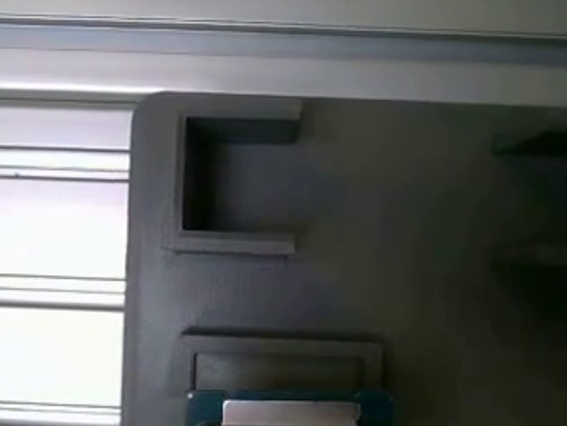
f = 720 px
Camera distance of the point at (x=29, y=254)?
Answer:
215 mm.
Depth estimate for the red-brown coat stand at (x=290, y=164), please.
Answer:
Not visible.
Roughly how far is the point at (x=546, y=46) from the point at (x=105, y=209) in the actual scene?
Answer:
143 mm.
Locate the grey fixture tray and estimate the distance from the camera (millimetres).
Answer:
(x=466, y=330), 215 mm
